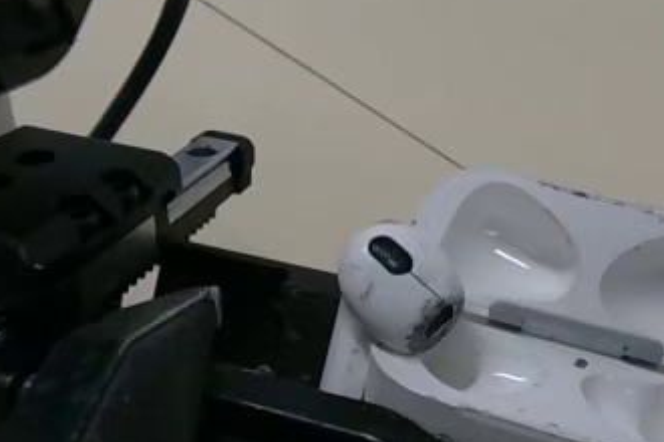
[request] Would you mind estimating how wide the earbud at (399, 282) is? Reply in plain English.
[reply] To fit around the earbud at (399, 282), the fingers should spread 1.4 centimeters.
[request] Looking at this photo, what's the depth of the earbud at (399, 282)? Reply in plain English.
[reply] The earbud at (399, 282) lies at roughly 10.0 centimeters from the camera.
